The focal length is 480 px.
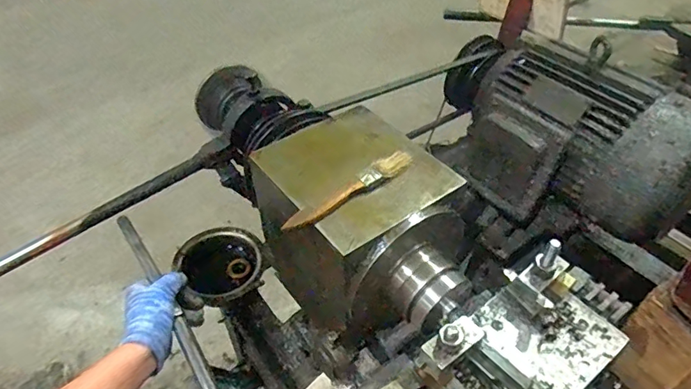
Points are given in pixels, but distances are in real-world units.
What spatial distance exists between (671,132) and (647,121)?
0.095ft

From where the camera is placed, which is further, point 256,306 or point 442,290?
point 256,306

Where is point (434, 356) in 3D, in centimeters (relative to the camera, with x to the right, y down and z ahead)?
(7.7, 13.9, 41.5)

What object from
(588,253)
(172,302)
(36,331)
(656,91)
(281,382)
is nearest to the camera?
(172,302)

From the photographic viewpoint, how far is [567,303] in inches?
19.17

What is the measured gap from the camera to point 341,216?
450mm

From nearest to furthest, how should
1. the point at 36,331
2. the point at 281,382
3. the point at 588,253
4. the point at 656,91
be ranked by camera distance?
the point at 656,91 → the point at 281,382 → the point at 588,253 → the point at 36,331

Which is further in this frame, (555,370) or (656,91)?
(656,91)

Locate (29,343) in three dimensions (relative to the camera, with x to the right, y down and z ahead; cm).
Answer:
(-96.7, 45.7, 147.3)

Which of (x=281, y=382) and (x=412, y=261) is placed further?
(x=281, y=382)

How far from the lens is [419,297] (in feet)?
1.475

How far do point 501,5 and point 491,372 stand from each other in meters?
0.758

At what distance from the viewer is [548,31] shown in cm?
89.0

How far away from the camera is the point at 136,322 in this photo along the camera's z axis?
51.6 centimetres

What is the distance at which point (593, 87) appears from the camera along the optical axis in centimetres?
62.8

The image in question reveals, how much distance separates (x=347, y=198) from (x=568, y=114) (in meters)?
0.347

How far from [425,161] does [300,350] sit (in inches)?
13.69

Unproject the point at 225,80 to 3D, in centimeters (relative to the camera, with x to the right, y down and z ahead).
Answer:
(-17.0, -16.1, 68.4)

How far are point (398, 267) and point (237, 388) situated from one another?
1.184ft

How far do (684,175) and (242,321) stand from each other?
612 mm

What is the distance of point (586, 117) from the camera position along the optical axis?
2.010ft

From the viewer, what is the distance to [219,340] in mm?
1441

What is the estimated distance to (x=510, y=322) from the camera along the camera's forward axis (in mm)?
479
